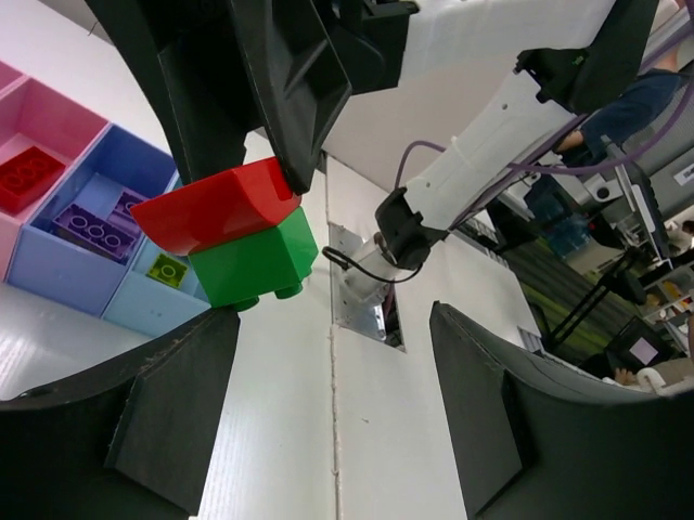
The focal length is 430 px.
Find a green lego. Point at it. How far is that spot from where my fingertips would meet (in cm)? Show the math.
Where the fingertips would meet: pixel (331, 313), depth ~ 14.9 cm
Green lego: pixel (271, 260), depth ~ 12.5 cm
Ahead = object depth - fingertip depth = 12.5 - 14.9 = -2.4 cm
Right of the fingertips ~ -1.7 cm
Down from the fingertips ~ -1.9 cm
Straight-line distance = sqrt(ahead**2 + right**2 + down**2) = sqrt((-2.4)**2 + (-1.7)**2 + (-1.9)**2) = 3.5 cm
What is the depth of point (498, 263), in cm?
109.8
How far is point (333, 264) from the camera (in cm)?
63.4
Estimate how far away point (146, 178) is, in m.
0.46
